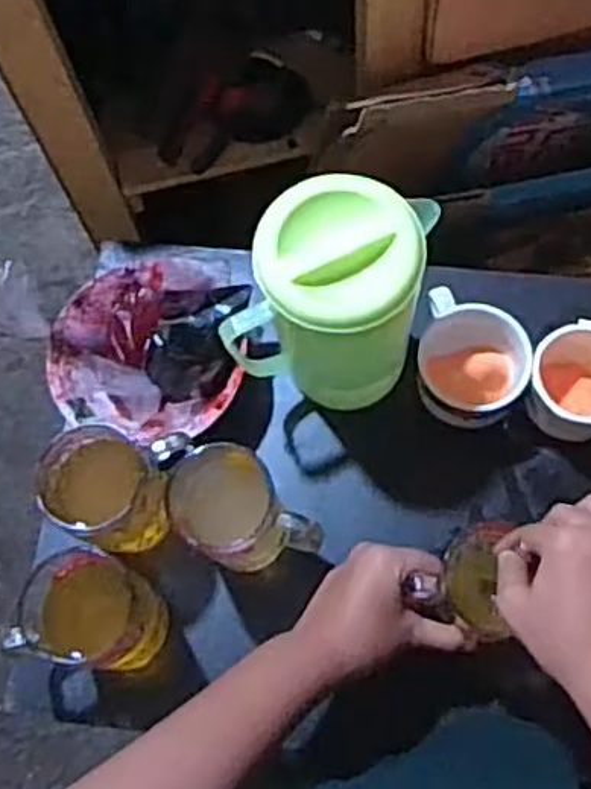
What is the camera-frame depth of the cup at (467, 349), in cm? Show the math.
Edges: (447, 287), (447, 424)
Real span across the view ≈ 11.0 cm
Span in the image = 424 - 287 = 137 px
Focal length ≈ 920 px
Distance = focal length × real span / span in the image = 920 × 11.0 / 137 = 73.9 cm
